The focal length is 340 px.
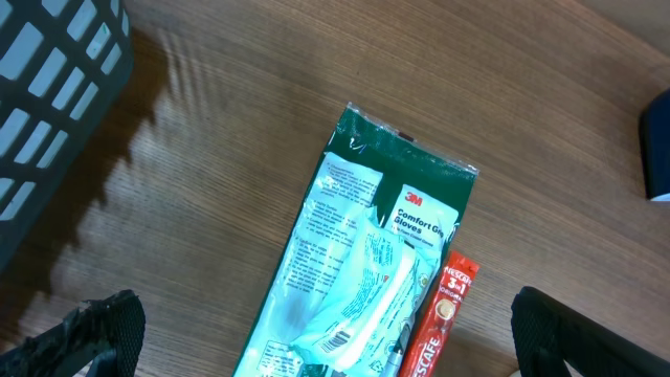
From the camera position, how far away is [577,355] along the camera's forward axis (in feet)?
0.223

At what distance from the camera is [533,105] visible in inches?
13.96

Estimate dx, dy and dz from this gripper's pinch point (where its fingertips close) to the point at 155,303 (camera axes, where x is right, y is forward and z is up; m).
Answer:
(-0.048, -0.005, 0.003)

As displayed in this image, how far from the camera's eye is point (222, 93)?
11.52 inches

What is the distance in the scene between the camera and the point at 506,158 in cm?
33.9

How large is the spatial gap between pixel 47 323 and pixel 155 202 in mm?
112

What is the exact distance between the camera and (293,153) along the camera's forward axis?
298 millimetres

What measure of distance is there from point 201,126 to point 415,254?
0.670 ft

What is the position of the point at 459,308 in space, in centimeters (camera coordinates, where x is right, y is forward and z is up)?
(10.8, 29.7, -10.5)

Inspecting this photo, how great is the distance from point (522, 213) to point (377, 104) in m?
0.180

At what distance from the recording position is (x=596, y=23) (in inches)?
15.16

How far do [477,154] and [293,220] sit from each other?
0.191 metres

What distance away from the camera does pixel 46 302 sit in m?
0.247

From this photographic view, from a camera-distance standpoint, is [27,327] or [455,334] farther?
[455,334]

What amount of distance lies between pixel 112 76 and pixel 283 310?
0.696ft

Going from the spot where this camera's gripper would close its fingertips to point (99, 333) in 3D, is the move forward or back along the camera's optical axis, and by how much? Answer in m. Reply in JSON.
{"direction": "back", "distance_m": 0.023}

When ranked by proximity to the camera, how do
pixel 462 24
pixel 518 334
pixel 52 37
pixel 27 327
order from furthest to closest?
pixel 462 24 > pixel 27 327 > pixel 52 37 > pixel 518 334

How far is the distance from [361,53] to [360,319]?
23.6 centimetres

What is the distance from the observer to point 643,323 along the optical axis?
346 millimetres

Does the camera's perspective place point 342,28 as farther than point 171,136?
Yes

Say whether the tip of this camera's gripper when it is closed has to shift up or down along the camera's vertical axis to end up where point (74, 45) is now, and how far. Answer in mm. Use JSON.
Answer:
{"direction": "up", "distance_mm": 116}

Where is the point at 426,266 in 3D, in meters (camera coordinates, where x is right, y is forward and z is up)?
(0.072, 0.272, -0.062)

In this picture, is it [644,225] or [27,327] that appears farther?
[644,225]

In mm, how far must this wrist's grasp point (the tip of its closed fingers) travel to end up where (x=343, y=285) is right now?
168

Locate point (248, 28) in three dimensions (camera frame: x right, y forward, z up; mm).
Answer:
(-79, 305, 144)

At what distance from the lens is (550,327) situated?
0.076 m

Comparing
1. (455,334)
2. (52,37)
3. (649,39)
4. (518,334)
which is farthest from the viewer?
(649,39)
